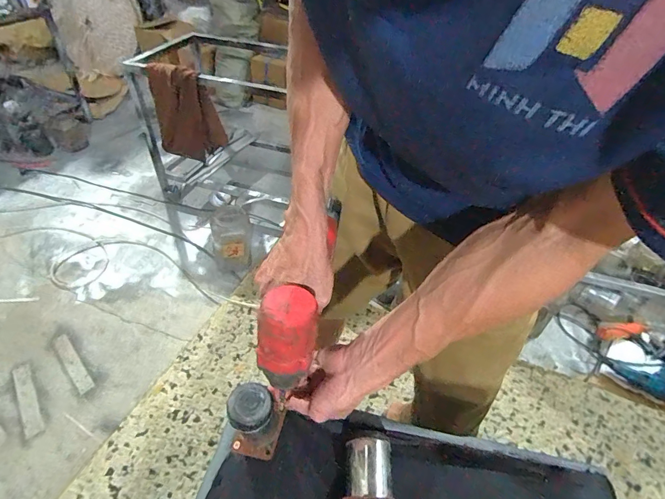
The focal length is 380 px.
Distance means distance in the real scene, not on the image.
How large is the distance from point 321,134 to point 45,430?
4.067ft

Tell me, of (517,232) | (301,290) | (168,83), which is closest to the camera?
(517,232)

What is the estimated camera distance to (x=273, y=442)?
1.568 ft

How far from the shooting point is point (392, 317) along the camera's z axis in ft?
1.32

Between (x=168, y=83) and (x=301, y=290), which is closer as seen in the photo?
(x=301, y=290)

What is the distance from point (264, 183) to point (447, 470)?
1.60 m

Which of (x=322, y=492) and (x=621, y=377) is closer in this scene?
(x=322, y=492)

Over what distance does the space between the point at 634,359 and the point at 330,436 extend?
1.31 metres

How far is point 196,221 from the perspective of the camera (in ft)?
5.72

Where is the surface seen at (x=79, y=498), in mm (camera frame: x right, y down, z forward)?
(-617, 607, 937)

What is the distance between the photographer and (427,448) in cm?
46.6

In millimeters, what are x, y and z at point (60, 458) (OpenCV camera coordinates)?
(-724, 556, 1021)

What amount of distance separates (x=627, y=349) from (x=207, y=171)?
5.951ft

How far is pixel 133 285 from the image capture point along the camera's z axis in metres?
1.46

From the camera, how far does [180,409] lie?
1100 mm

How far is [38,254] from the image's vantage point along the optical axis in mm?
1583

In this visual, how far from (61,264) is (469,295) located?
1.69m

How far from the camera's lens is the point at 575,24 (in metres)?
0.15

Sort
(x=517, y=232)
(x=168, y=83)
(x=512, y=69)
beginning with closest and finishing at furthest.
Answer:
(x=512, y=69), (x=517, y=232), (x=168, y=83)

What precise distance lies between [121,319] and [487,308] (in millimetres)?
1343

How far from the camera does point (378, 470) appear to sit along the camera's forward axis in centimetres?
42.9

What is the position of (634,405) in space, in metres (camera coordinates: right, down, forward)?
(0.907, 0.469, 1.155)

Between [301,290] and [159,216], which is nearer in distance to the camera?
[301,290]
